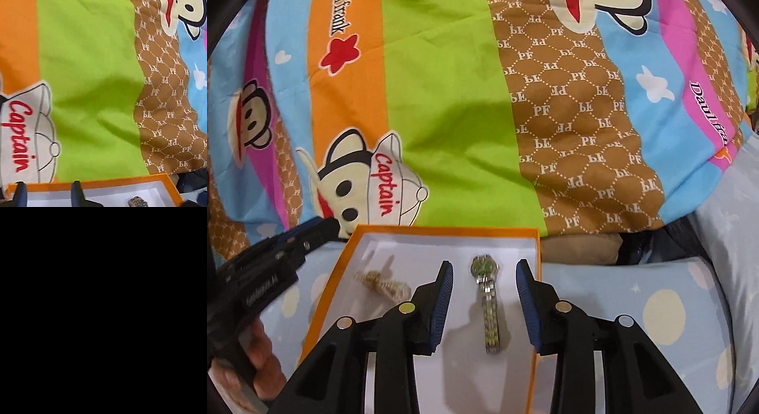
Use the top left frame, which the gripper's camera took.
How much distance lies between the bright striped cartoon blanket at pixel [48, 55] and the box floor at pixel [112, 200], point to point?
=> Roughly 18.6 centimetres
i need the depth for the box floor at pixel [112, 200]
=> Roughly 21.3 centimetres
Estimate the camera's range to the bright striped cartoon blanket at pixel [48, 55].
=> Roughly 22.2 centimetres
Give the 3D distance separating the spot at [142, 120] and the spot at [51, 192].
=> Roughly 18.2 centimetres
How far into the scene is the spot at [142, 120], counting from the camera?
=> Roughly 31.1 centimetres
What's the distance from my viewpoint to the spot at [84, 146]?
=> Roughly 26.5 centimetres
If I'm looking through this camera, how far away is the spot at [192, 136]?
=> Roughly 31.4 centimetres
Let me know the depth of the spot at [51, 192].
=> Roughly 18.6 centimetres
